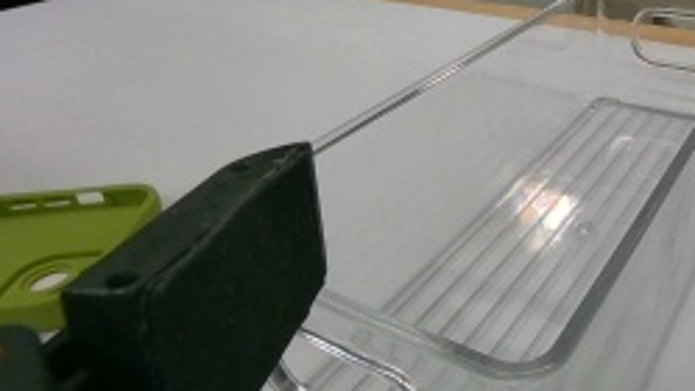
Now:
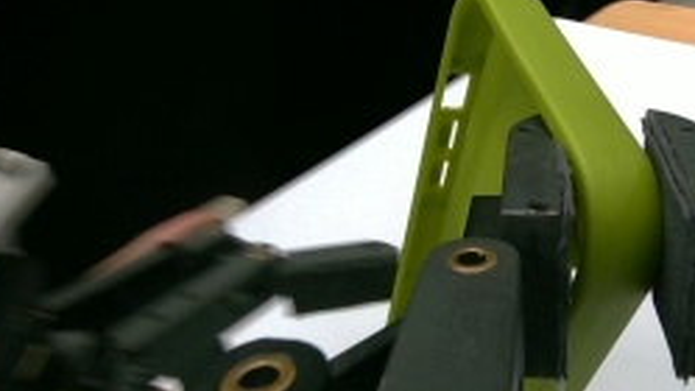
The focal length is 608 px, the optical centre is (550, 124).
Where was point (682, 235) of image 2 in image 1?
on the gripper
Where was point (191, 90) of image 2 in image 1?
out of view
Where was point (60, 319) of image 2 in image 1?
moved
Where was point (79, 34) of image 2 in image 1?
out of view
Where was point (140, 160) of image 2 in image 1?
out of view
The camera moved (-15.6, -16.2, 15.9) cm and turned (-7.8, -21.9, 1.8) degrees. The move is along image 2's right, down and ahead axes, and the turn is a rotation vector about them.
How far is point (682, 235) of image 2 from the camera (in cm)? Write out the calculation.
In image 1: it moves with the camera, so can't triangulate
Depth: about 8.0 cm
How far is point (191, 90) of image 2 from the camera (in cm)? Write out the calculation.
In image 1: out of view, so can't triangulate
Depth: about 97.9 cm
